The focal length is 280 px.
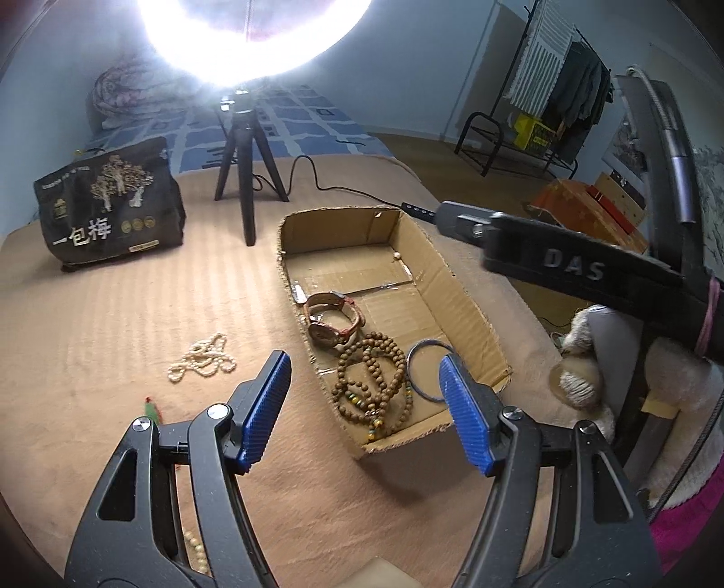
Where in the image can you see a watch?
[333, 319]

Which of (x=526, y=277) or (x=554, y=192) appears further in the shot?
(x=554, y=192)

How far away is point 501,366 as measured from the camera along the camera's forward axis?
0.808 ft

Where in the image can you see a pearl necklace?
[204, 360]

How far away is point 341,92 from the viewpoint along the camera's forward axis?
1.418 metres

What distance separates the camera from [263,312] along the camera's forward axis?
29.3cm

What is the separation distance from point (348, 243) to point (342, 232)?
0.072ft

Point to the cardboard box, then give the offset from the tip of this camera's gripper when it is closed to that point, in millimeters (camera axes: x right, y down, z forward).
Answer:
(457, 290), offset (107, -29, 172)

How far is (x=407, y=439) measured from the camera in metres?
0.180

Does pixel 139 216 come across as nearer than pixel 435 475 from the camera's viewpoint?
No

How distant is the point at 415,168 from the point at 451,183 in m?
0.219

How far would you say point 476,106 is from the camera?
1775 millimetres

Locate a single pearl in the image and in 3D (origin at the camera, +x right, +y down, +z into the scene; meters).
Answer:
(397, 257), at (0.048, -0.038, 0.381)

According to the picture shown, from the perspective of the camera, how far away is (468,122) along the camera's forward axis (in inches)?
62.95

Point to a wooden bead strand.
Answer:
(373, 382)

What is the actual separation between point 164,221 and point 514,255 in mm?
375

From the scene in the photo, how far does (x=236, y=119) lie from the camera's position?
0.277m

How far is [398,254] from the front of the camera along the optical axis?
38.2 cm

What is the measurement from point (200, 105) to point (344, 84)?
96.4 centimetres

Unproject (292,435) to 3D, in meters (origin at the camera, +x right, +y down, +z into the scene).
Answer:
(-0.063, 0.134, 0.217)

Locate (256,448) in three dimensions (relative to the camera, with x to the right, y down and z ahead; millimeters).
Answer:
(-33, 51, 71)

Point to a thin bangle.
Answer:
(428, 371)

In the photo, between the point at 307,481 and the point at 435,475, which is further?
the point at 435,475
